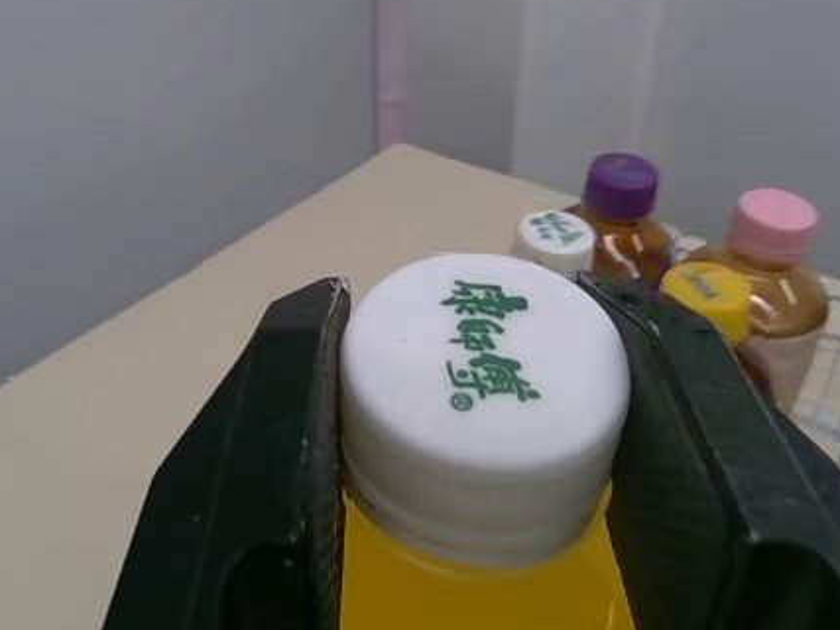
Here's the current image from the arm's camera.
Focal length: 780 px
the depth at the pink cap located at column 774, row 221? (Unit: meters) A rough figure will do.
0.30
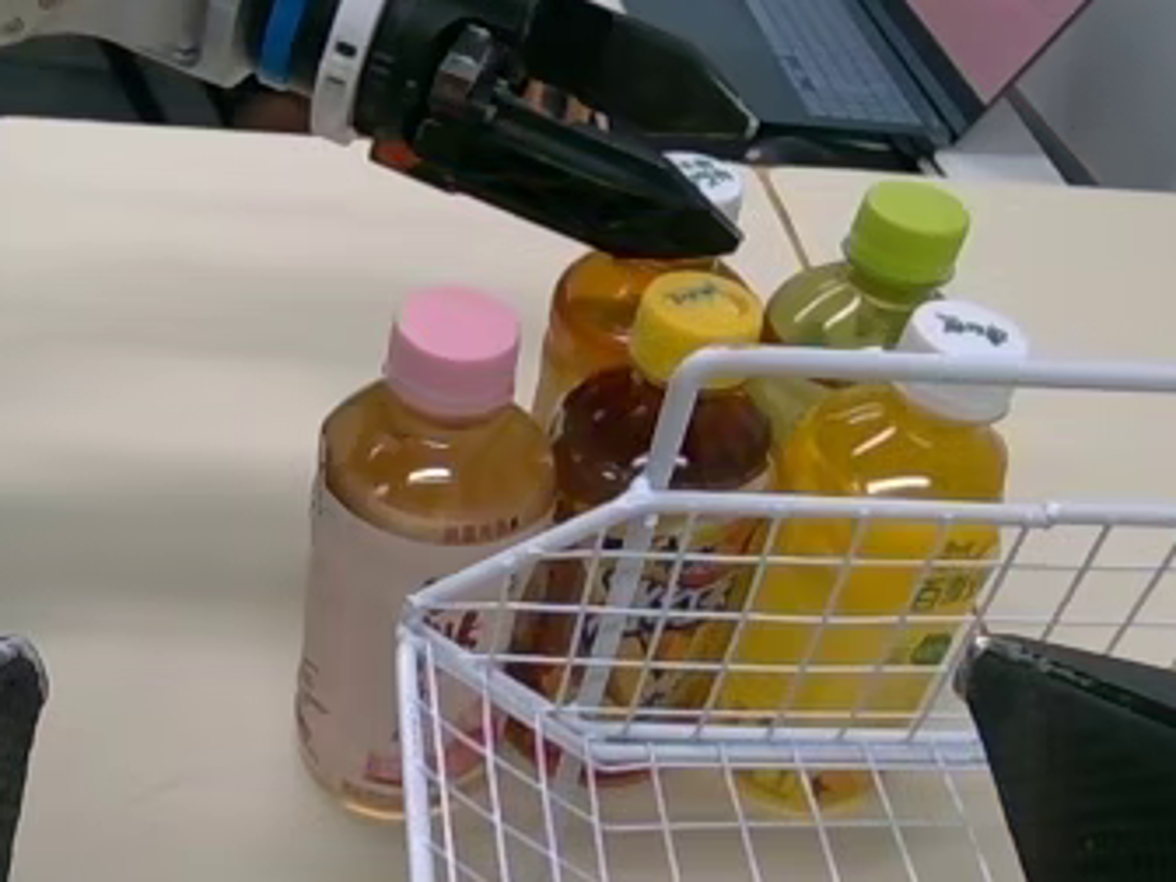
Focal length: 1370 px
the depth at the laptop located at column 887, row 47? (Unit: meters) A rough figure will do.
1.19
